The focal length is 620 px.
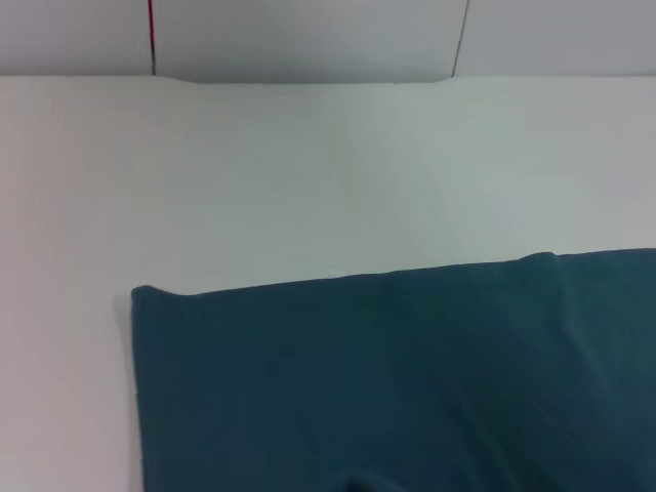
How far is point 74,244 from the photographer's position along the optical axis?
17.83 inches

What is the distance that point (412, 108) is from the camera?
0.73m

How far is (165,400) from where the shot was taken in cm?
33.8

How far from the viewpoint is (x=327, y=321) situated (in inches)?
15.99

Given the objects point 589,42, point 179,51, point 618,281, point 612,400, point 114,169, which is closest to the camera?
point 612,400

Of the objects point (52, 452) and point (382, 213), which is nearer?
point (52, 452)

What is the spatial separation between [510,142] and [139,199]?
39.1cm

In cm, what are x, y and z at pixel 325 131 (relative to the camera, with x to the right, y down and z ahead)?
(0.5, -12.4, 65.4)

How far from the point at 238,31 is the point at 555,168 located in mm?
382

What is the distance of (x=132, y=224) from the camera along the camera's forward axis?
481 millimetres

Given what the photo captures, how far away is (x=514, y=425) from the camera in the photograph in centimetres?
34.9

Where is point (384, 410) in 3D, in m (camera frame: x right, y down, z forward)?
(0.036, 0.090, 0.349)

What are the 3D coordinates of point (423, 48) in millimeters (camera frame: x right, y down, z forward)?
(129, -253, 787)

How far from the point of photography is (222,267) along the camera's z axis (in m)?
0.45

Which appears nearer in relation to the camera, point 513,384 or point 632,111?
point 513,384

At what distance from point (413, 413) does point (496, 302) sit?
0.12m

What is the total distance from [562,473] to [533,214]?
0.893ft

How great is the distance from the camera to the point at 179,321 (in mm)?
390

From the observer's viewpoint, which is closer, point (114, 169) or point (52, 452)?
point (52, 452)

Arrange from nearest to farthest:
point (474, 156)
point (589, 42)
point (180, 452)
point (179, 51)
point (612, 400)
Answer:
point (180, 452)
point (612, 400)
point (474, 156)
point (179, 51)
point (589, 42)

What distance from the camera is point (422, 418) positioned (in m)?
0.35

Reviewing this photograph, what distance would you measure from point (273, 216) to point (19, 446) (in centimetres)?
25.6

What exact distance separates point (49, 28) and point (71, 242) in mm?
345
